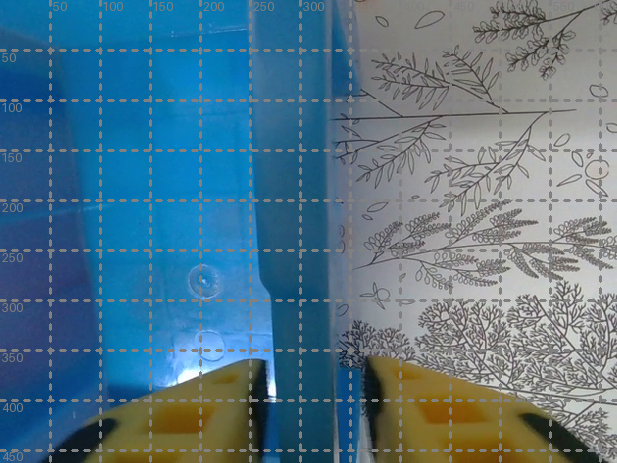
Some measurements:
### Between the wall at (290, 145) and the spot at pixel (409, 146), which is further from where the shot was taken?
The spot at pixel (409, 146)

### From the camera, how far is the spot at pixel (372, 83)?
Around 155 millimeters

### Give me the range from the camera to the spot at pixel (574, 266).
Around 154 millimeters

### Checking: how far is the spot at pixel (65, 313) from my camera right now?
Around 178 millimeters

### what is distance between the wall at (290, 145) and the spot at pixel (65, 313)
Around 172 millimeters

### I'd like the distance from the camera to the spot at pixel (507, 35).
Around 143 millimeters

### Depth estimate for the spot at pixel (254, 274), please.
Around 178 millimeters

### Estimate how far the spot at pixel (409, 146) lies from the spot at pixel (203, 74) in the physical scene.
Around 94 millimeters

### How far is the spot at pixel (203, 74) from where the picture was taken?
Around 163 millimeters

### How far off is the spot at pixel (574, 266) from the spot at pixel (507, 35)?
Around 97 millimeters

